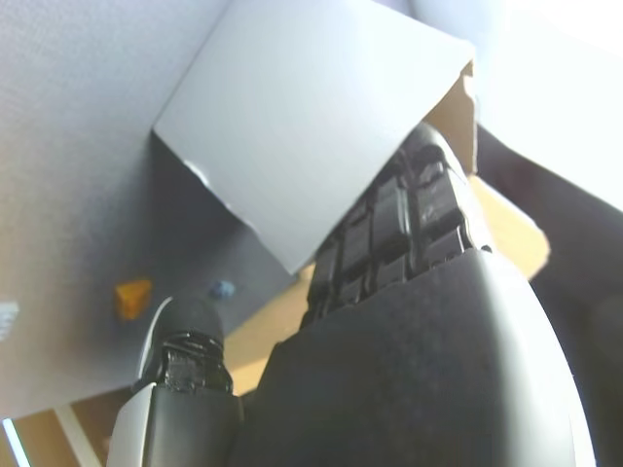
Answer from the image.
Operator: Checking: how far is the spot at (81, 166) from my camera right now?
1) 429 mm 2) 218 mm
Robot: 2
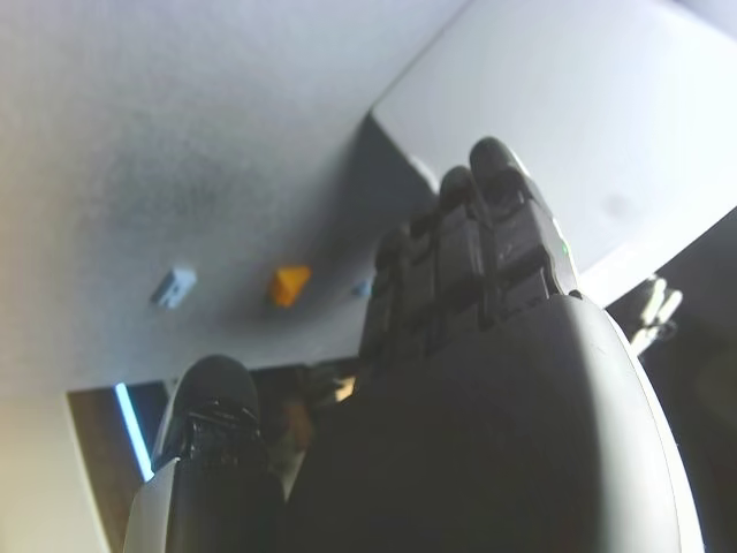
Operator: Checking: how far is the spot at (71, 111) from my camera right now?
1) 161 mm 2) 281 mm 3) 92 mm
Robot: 1
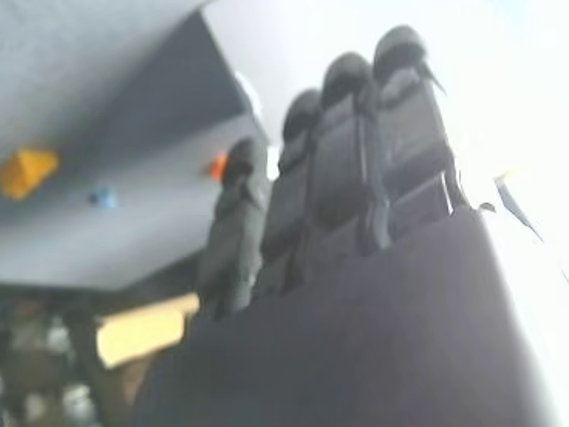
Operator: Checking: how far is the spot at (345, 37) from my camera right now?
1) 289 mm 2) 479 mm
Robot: 1
